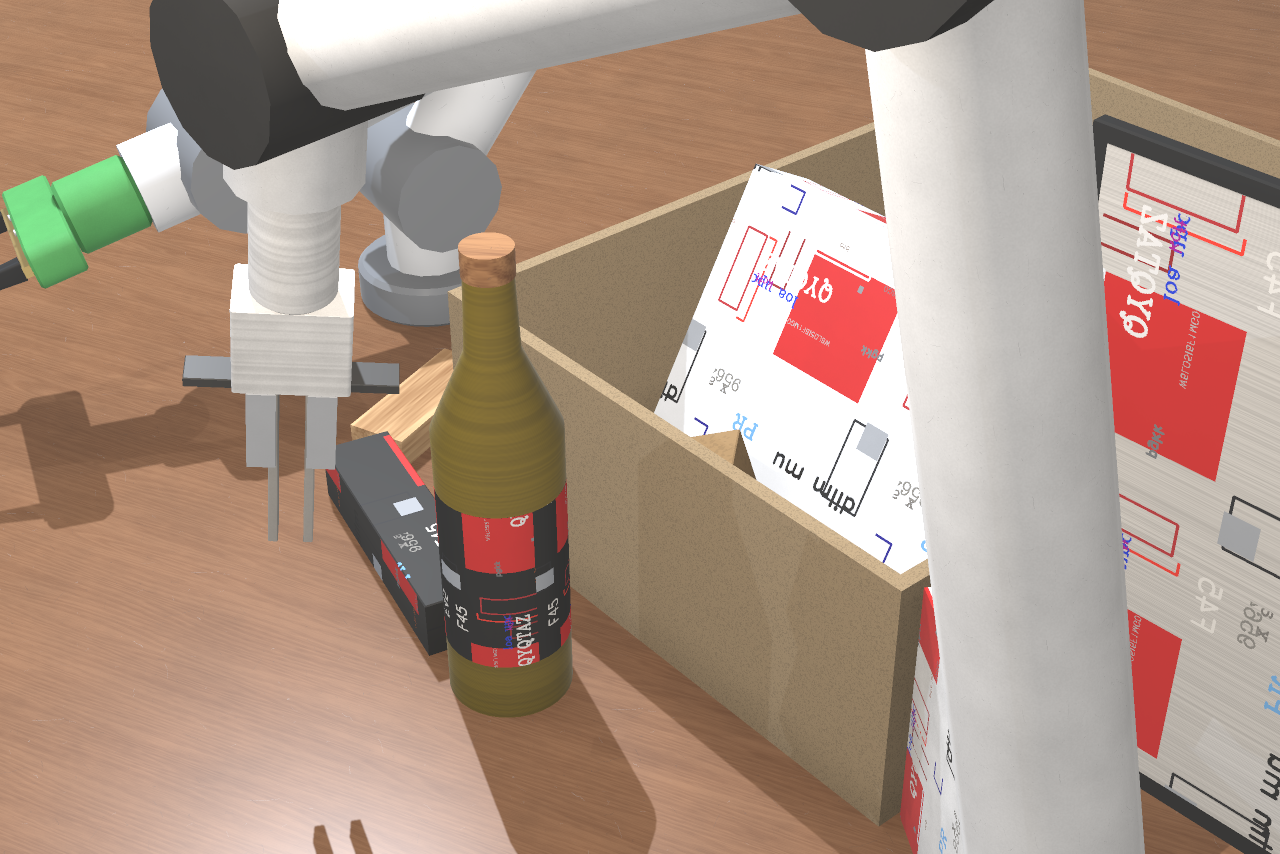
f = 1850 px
Query: Depth-wise, the bottle at (x=501, y=504) or point (x=688, y=299): which comes first? Use a full sentence.
Result: Of the bottle at (x=501, y=504) and point (x=688, y=299), the camera is closer to the bottle at (x=501, y=504).
Query: Hey, which is nearer the camera, the box at (x=393, y=528) or point (x=379, y=247)? Use a full sentence.
Result: Weighing the box at (x=393, y=528) against point (x=379, y=247) for camera distance, the nearer is the box at (x=393, y=528).
Query: Determine whether point (x=760, y=553) is positioned at a distance of less than 50 inches from the camera.
Result: Yes.
Query: What's the camera's distance to point (x=674, y=291)? Use a full sentence.
Result: The distance between the camera and point (x=674, y=291) comes out to 52.1 inches.
Query: depth of point (x=559, y=665)
Use a full sentence.
Result: Point (x=559, y=665) appears at a camera distance of 43.6 inches.
Query: In terms of distance from the camera, does point (x=1035, y=247) exceed point (x=914, y=699)?
Result: No.
Query: From the bottle at (x=501, y=504), how far is the box at (x=393, y=528)? Use a full sentence.
Result: The real-world distance between the bottle at (x=501, y=504) and the box at (x=393, y=528) is approximately 7.8 inches.
Query: What distance is there between point (x=760, y=553) and point (x=559, y=665)? Use a full sentence.
Result: Point (x=760, y=553) and point (x=559, y=665) sit about 6.3 inches from each other.
